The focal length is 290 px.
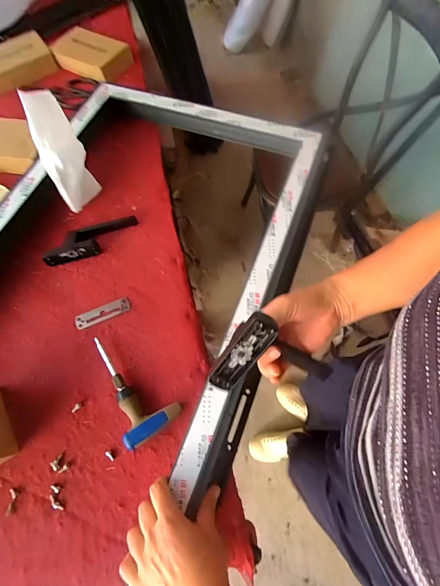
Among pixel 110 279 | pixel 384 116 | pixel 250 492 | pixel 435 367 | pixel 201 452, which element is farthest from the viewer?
pixel 250 492

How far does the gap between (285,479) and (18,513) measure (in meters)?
0.966

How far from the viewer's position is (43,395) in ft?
1.532

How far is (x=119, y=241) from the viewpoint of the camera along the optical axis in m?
0.579

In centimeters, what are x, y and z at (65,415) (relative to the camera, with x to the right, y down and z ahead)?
(-24.1, 19.1, 45.4)

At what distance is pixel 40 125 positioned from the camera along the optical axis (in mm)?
517

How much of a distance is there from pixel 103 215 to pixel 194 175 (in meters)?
1.458

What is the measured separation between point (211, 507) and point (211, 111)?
0.702m

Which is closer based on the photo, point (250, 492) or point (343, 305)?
point (343, 305)

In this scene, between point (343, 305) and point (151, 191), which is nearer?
point (343, 305)

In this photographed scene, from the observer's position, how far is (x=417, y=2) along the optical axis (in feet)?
2.905

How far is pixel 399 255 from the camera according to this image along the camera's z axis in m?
0.343

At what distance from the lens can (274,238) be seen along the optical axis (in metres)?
0.495

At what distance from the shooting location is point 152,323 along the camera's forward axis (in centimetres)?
51.3

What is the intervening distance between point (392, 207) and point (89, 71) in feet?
4.626

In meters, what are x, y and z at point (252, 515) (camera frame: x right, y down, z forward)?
(0.116, 0.788, 1.032)

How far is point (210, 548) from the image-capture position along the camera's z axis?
11.93 inches

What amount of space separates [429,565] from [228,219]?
2294 millimetres

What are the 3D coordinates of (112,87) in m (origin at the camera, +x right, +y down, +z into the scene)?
(-0.249, -0.474, 0.673)

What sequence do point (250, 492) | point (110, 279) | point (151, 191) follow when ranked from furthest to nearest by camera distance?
point (250, 492) > point (151, 191) > point (110, 279)

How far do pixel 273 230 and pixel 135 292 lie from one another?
0.269 metres

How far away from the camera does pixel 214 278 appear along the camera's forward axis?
1474mm

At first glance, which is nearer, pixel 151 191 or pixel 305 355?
pixel 305 355
